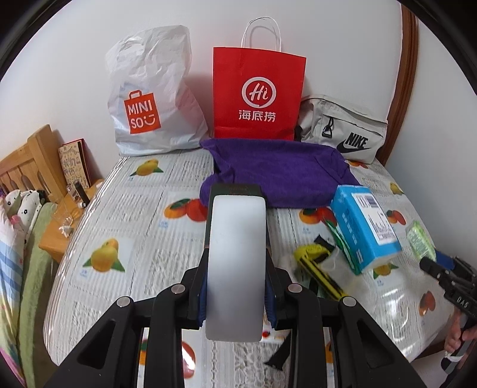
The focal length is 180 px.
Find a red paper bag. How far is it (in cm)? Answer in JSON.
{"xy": [257, 85], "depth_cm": 37.4}
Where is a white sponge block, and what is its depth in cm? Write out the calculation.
Location: (235, 274)
Edges: (208, 267), (265, 269)
Size in the image = √((265 - 208)² + (269 - 267)²) = 57 px
Real size ≈ 2.9 cm
Distance = focal length × real size / size in the image = 180 × 2.9 / 57 = 9.2 cm
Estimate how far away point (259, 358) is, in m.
0.16
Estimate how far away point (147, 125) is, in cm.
35.4
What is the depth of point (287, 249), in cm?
27.7
